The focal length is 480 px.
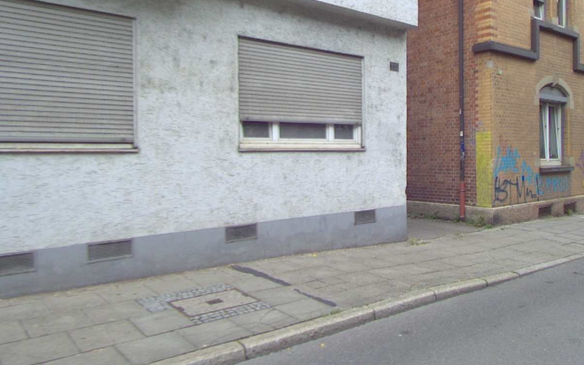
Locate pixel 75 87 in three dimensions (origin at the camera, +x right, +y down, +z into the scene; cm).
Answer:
(-239, -101, 551)

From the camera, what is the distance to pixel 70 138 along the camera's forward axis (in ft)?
18.2

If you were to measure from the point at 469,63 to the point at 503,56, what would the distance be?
0.76m

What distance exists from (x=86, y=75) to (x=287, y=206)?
320 centimetres

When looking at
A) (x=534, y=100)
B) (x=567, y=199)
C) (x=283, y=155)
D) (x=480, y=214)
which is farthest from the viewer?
(x=567, y=199)

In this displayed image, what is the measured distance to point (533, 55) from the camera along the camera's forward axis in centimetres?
1139

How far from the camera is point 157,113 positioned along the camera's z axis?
19.9 ft

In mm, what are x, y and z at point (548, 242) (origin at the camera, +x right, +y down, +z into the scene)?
(4825, 1085, 8830)

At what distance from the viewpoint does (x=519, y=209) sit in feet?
36.7

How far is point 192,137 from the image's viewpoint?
6.34 meters

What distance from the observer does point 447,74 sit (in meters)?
11.5

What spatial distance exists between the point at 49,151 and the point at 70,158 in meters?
0.23

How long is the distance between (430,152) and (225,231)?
712cm

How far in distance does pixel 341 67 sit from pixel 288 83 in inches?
43.9

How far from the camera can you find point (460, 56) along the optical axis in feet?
36.6

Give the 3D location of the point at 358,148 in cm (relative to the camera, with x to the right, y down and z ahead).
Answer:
(112, -55, 807)

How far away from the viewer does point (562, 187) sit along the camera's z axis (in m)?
12.5

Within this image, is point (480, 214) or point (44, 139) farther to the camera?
point (480, 214)

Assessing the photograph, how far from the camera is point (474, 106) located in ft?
35.9

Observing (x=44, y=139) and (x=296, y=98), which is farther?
(x=296, y=98)

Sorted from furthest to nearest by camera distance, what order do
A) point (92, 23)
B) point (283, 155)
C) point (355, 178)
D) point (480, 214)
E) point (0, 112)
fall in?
1. point (480, 214)
2. point (355, 178)
3. point (283, 155)
4. point (92, 23)
5. point (0, 112)

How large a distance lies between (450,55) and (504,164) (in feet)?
9.35

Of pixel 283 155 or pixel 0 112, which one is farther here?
pixel 283 155
